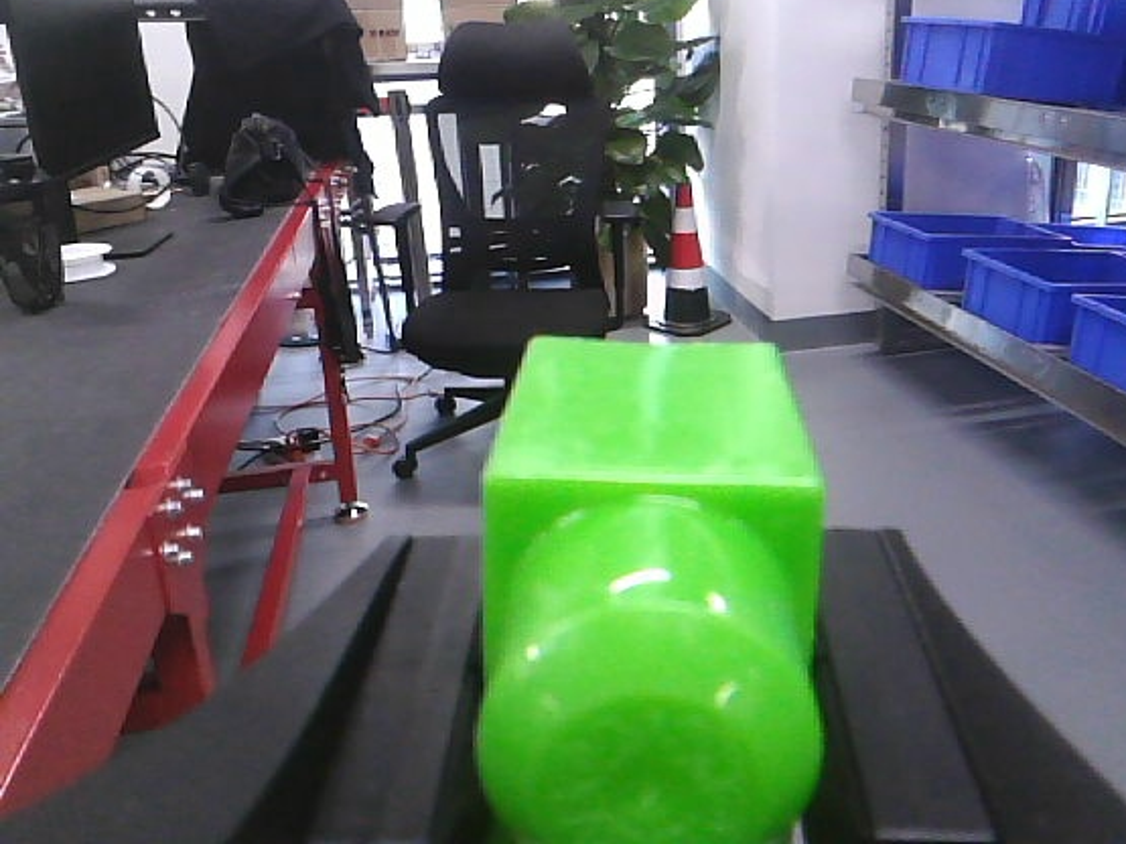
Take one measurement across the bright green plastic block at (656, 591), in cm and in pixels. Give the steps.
Physical span ≈ 2.9 cm
Edge pixels: (484, 590), (815, 593)
Span in the image = √((815 - 484)² + (593 - 590)²) = 331 px
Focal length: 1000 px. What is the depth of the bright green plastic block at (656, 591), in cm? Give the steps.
Distance from the camera = focal length × physical span / span in the image = 1000 × 2.9 / 331 = 8.8 cm
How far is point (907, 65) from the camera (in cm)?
254.3
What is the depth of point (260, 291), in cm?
146.1
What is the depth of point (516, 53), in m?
2.565
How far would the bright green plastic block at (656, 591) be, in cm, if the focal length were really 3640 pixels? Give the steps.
Distance from the camera = focal length × physical span / span in the image = 3640 × 2.9 / 331 = 31.9 cm
